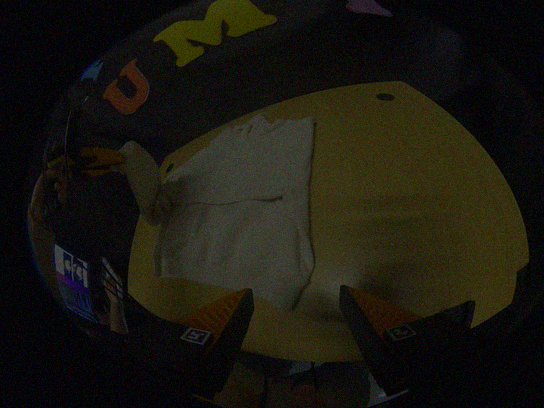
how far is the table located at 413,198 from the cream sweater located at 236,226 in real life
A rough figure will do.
30 cm
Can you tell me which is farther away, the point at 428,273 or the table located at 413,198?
the table located at 413,198
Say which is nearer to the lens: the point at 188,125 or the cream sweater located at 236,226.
the cream sweater located at 236,226
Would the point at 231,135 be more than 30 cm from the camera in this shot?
yes
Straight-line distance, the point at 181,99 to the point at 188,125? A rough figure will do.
15 cm
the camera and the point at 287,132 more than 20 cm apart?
yes
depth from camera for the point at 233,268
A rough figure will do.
29 cm
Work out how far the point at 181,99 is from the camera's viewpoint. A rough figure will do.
53 cm
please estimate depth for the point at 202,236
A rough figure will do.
35 cm
